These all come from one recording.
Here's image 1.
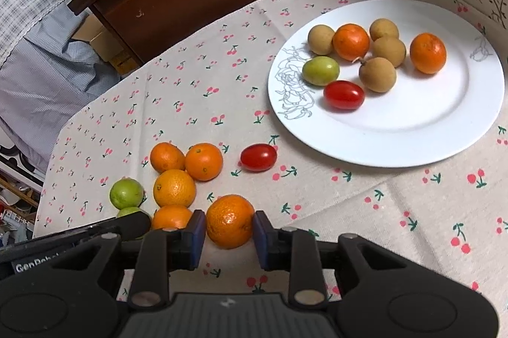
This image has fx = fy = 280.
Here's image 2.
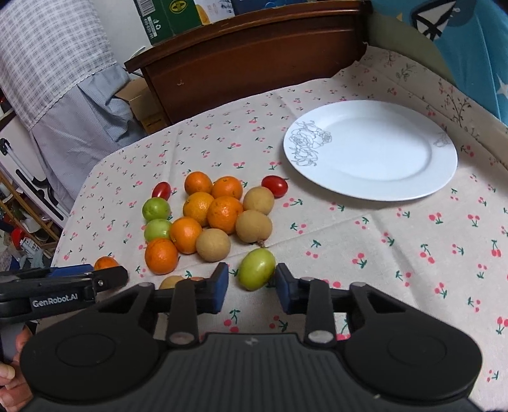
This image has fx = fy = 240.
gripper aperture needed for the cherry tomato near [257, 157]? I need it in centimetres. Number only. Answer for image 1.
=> 2.7
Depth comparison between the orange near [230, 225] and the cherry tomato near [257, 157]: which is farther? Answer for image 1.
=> cherry tomato
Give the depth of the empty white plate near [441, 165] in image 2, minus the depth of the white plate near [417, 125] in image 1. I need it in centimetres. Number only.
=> 2.4
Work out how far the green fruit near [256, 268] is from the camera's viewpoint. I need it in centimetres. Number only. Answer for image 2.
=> 16.0
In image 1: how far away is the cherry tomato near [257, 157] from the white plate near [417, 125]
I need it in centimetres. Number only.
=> 11.4
